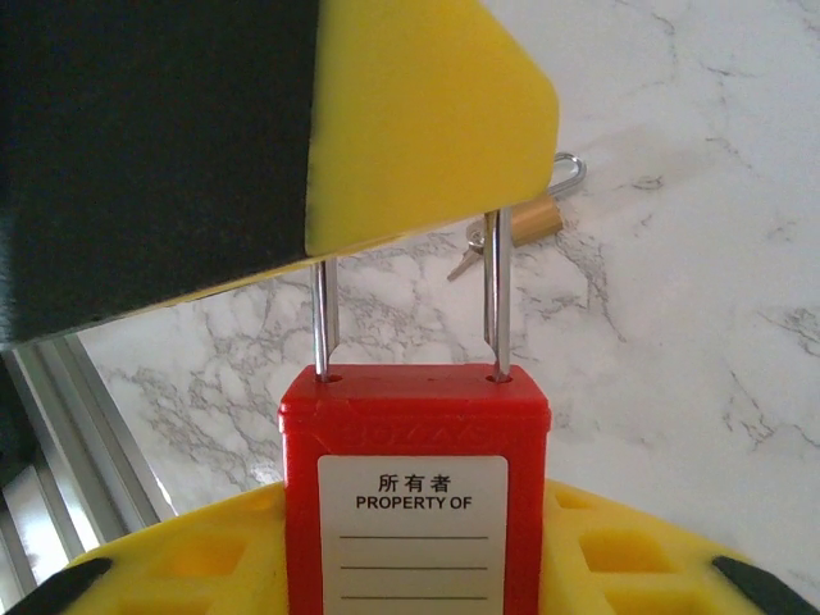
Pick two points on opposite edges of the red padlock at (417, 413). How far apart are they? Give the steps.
Physical size ≈ 3.7 cm
Edges: (279, 413), (549, 413)
Size in the image = 549 - 279 = 270 px
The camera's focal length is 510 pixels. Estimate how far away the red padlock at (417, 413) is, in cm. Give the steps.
Distance = focal length × physical size / size in the image = 510 × 3.7 / 270 = 7.0 cm
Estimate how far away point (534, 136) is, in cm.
6.6
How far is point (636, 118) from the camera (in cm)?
25.1
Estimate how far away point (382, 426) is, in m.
0.068
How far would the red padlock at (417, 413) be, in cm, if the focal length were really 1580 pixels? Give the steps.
Distance = focal length × physical size / size in the image = 1580 × 3.7 / 270 = 21.7 cm
